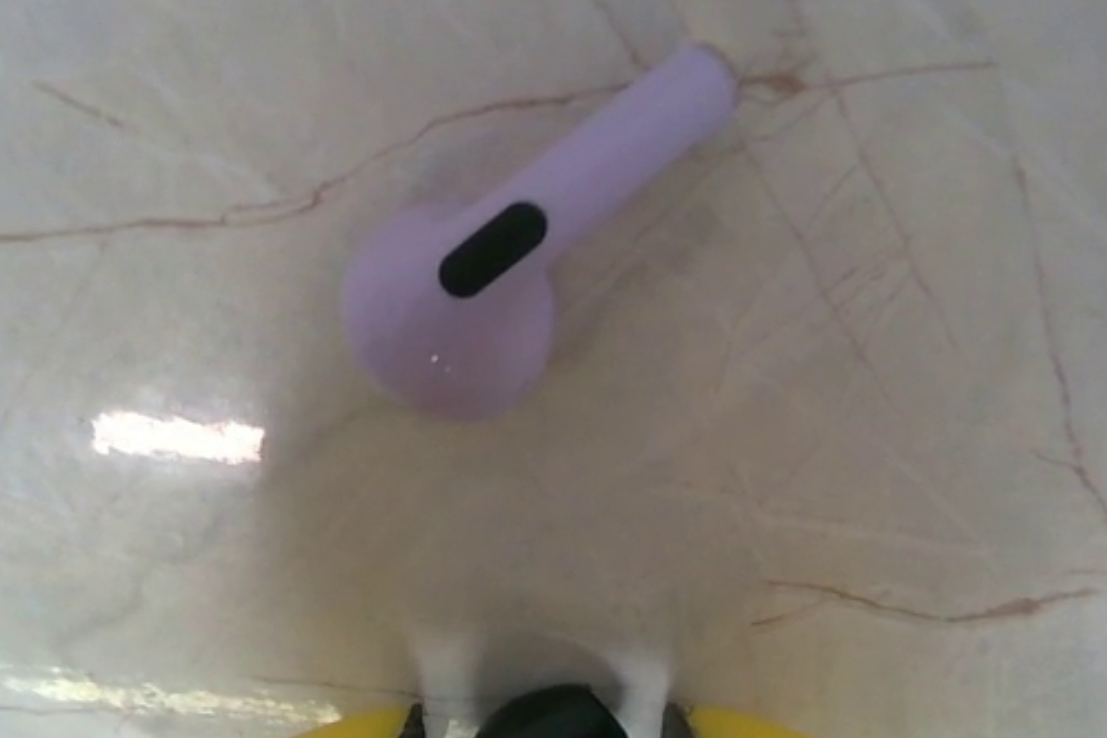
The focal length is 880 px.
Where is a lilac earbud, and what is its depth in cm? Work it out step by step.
Location: (445, 301)
Edge pixels: (379, 383), (710, 51)
Size in the image = sqrt((710 - 379)^2 + (383 - 51)^2) = 469 px
Physical size ≈ 3.2 cm
Distance = focal length * physical size / size in the image = 880 * 3.2 / 469 = 6.0 cm
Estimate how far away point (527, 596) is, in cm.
8.4
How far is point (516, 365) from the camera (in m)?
0.065
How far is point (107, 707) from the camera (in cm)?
9.4
